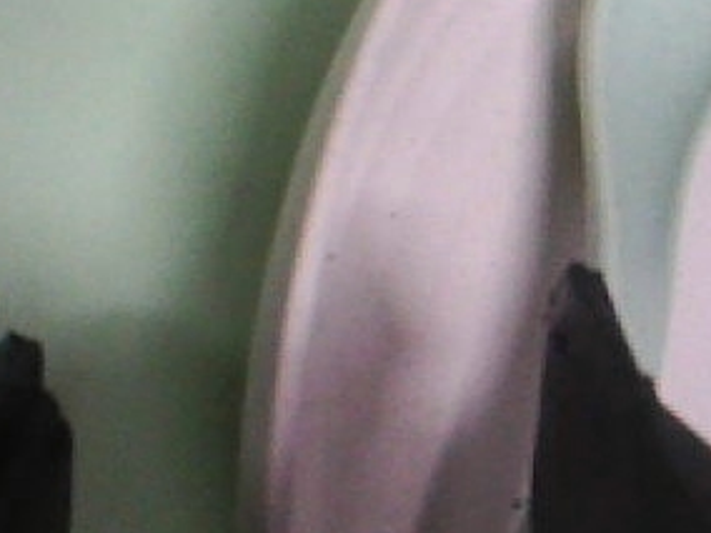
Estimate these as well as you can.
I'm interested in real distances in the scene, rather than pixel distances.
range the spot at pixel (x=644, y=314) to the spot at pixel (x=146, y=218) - 73 mm.
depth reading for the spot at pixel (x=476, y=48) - 170 mm.
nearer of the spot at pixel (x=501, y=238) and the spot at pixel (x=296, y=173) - The spot at pixel (x=296, y=173).
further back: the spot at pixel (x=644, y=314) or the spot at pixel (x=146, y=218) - The spot at pixel (x=644, y=314).
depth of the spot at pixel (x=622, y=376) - 109 mm.
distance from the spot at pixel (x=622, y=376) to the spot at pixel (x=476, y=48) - 74 mm.
